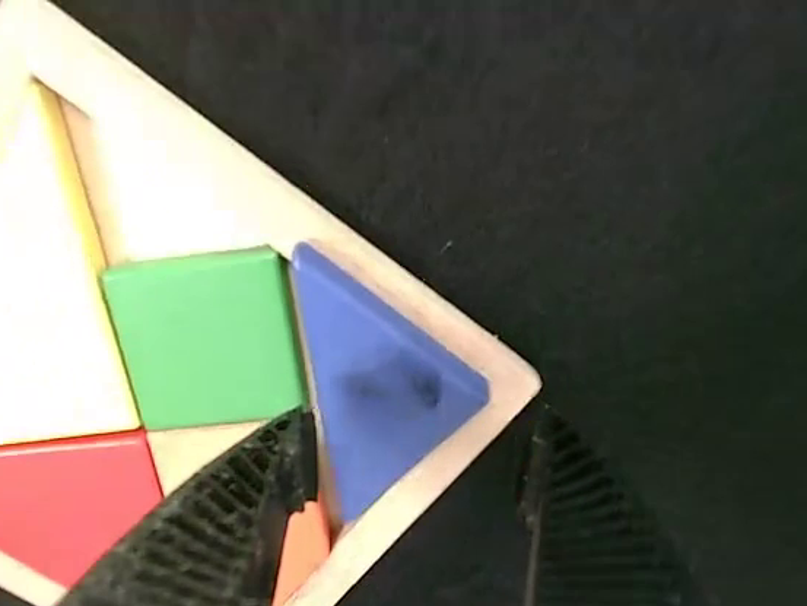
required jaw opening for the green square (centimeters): 3.5
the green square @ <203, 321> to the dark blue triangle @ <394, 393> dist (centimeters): 4.1
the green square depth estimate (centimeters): 13.2
